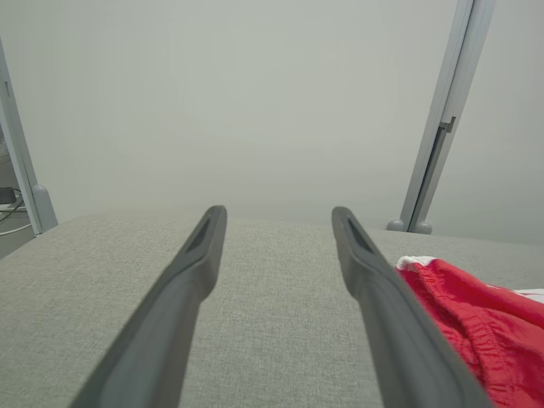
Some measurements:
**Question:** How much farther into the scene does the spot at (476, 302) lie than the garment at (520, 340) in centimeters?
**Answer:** around 4.2 cm

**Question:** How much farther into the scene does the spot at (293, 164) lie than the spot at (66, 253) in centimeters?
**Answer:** around 33.5 cm

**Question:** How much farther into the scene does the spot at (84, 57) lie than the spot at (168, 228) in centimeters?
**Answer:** around 23.6 cm

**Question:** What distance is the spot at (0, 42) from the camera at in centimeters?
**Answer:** around 65.8 cm

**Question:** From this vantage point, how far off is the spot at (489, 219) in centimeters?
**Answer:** around 67.0 cm

